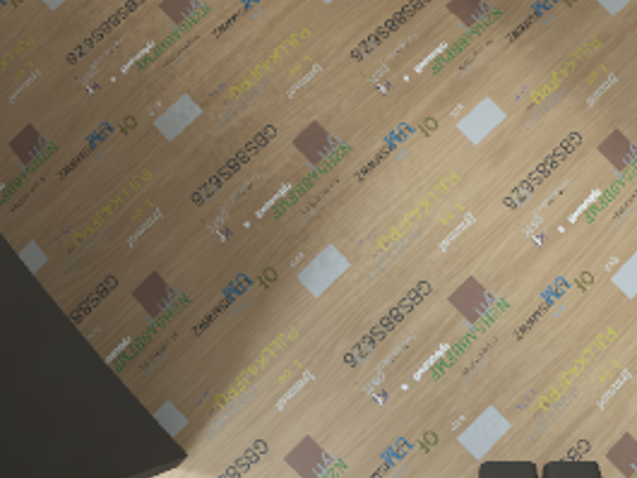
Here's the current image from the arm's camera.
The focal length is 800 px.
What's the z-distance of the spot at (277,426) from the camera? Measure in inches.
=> The camera is 32.6 in from the spot at (277,426).
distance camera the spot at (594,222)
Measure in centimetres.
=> It's roughly 84.6 cm from the lens.
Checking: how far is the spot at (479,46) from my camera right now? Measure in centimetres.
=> About 89.2 cm.
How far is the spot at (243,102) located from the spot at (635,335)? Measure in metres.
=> Roughly 0.509 m.
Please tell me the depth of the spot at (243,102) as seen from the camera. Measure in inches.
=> Close to 35.3 in.
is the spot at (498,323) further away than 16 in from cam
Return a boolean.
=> True
